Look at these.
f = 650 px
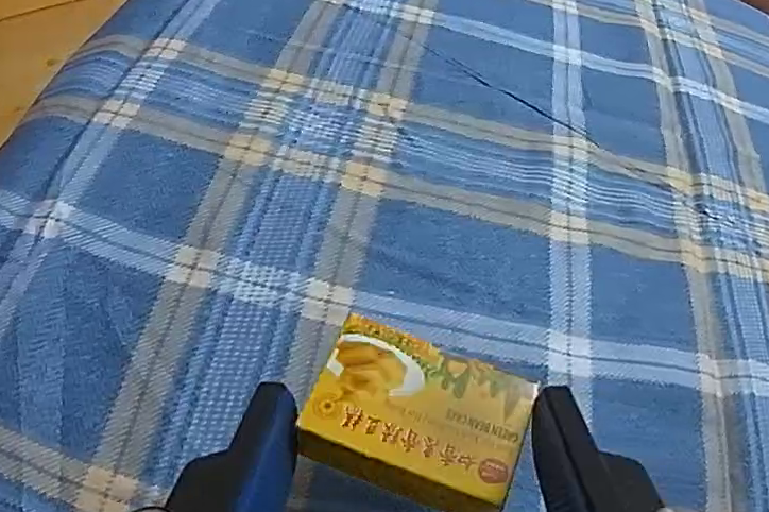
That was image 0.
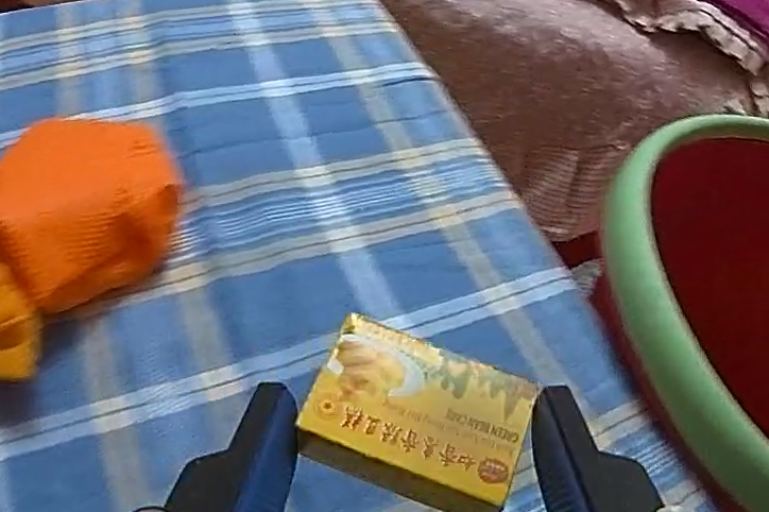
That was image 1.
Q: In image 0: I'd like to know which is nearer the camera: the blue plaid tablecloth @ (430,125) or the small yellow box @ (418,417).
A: the small yellow box
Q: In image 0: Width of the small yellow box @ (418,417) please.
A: ~3.9 cm
